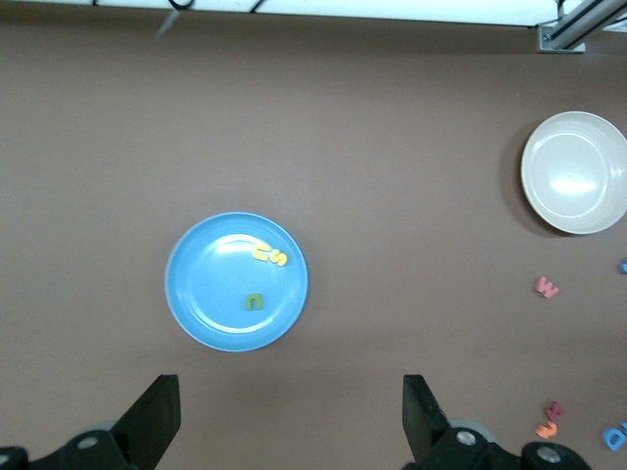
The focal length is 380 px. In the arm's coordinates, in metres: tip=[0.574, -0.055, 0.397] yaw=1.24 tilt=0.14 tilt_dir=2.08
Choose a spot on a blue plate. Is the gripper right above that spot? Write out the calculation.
Blue plate: pixel (236, 271)
Where the gripper would land: (285, 285)
Error right in the image ≈ -0.071 m
Error up in the image ≈ 0.023 m
Image right, in the arm's axes = (cos(yaw), sin(yaw)) = (cos(1.24), sin(1.24)) = (0.325, 0.946)
Image up, in the arm's axes = (-sin(yaw), cos(yaw)) = (-0.946, 0.325)
Move = error right * image right + error up * image up = -0.071 * (0.325, 0.946) + 0.023 * (-0.946, 0.325) = (-0.045, -0.060) m
Target = tip + move = (0.574, -0.055) + (-0.045, -0.060) = (0.529, -0.115) m
Distance to move = sqrt((-0.045)^2 + (-0.060)^2) = 0.075 m
Lined up (within 0.02 m)? 0.075 >= 0.02, so no
